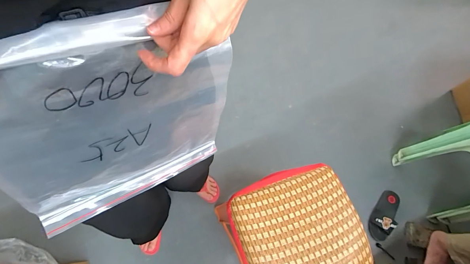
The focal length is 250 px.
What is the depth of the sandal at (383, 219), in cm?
107.3
